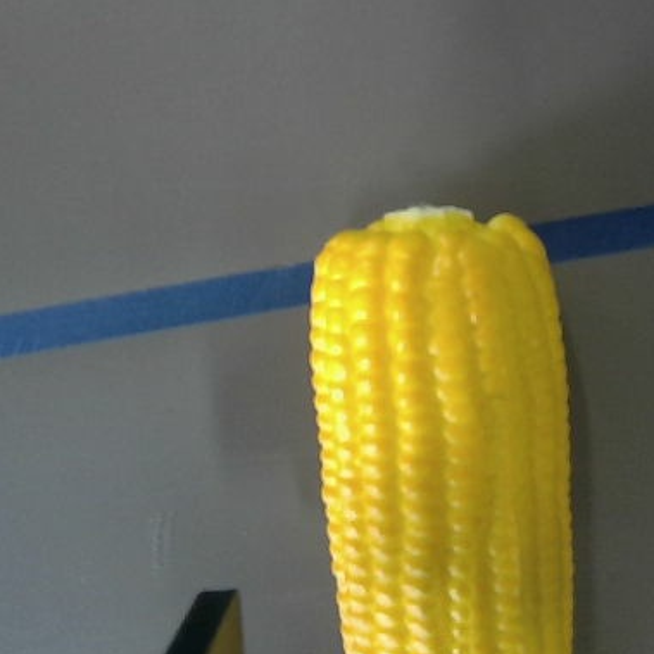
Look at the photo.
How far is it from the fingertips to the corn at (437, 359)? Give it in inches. 2.1 in
